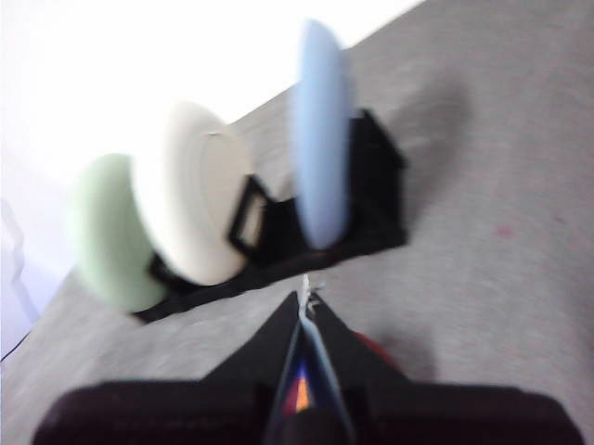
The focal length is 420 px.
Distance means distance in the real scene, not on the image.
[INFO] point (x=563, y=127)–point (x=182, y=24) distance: 68 cm
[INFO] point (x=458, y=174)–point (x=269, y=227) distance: 23 cm
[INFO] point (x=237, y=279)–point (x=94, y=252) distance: 15 cm
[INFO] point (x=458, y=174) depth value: 39 cm
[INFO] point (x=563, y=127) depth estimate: 35 cm
